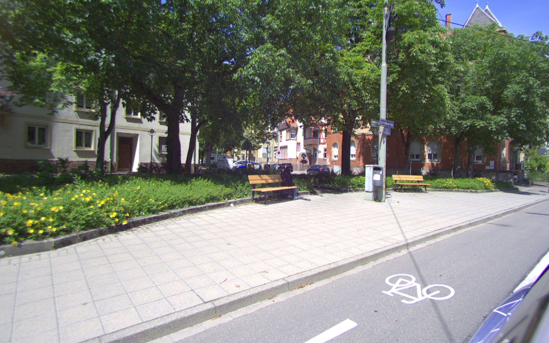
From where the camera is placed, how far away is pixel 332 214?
25.4ft

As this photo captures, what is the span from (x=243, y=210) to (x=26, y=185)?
5257 mm

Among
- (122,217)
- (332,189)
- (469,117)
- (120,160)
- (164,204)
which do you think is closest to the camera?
(122,217)

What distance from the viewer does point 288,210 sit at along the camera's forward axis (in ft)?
25.5

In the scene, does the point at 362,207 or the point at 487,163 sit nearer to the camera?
the point at 362,207

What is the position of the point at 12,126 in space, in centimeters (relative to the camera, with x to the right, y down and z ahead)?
(-1770, -295, 1930)

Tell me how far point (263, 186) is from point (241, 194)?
3.81 feet

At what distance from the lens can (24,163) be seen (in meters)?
19.9

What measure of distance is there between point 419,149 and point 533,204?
24.2 m

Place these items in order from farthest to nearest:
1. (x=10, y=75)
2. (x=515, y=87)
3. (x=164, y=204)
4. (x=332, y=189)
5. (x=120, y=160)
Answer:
1. (x=120, y=160)
2. (x=515, y=87)
3. (x=332, y=189)
4. (x=10, y=75)
5. (x=164, y=204)

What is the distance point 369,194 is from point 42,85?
59.0 feet

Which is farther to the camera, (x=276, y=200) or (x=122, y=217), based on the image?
(x=276, y=200)

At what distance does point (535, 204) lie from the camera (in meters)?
13.1

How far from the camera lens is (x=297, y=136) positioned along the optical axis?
60.5 metres

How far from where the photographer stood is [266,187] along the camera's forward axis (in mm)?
9037

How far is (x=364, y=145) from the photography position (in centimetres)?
3607

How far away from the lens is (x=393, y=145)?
35.9 m

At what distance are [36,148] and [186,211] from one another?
805 inches

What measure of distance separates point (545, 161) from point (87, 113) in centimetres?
4932

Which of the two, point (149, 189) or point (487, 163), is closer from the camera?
point (149, 189)

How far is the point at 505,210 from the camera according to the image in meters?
10.2

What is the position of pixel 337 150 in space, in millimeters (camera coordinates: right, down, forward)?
(9196, -3013, 42776)

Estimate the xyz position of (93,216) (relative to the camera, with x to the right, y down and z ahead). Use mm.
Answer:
(-3001, 718, 4759)
